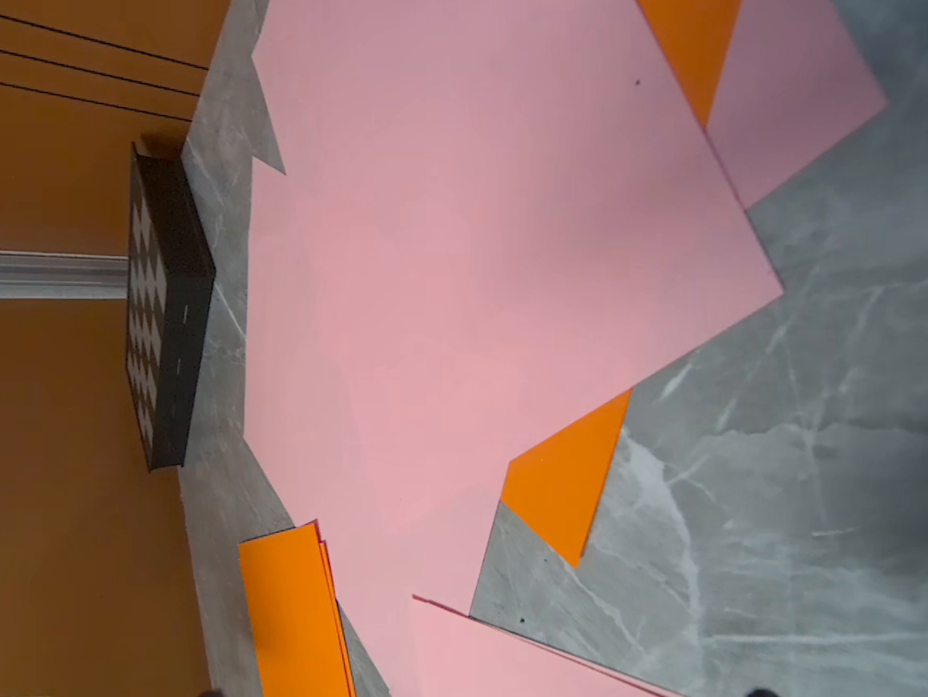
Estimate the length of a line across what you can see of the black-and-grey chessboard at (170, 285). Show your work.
Actual size ≈ 33.5 cm
Edge pixels: (166, 468), (173, 154)
Size in the image = sqrt((173 - 166)^2 + (468 - 154)^2) = 314 px
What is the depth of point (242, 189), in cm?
39.6
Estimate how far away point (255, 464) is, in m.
0.44
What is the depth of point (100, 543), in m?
0.70
